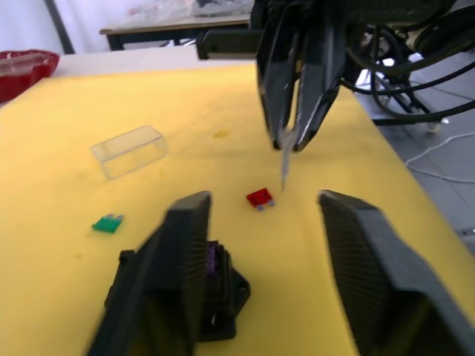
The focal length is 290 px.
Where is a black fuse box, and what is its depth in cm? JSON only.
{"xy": [220, 296], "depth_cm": 15.6}
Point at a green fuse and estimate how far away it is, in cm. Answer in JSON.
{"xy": [108, 223], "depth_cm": 23.5}
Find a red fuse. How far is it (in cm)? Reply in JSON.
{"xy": [260, 197], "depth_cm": 24.1}
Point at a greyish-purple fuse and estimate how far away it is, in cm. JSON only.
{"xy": [212, 258], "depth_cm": 16.4}
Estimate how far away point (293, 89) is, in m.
0.118
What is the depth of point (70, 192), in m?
0.282
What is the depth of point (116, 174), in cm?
29.3
